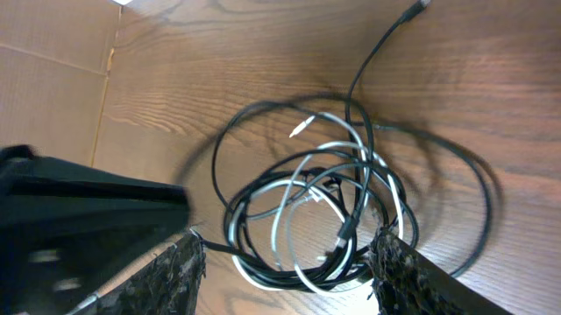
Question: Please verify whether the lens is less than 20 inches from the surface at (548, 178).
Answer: yes

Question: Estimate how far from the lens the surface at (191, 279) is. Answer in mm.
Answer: 89 millimeters

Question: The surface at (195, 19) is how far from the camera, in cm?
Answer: 55.4 centimeters

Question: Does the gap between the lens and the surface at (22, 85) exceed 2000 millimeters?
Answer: no

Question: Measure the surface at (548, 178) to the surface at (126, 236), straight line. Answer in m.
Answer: 0.274 meters

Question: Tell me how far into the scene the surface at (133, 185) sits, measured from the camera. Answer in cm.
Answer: 14.7 centimeters

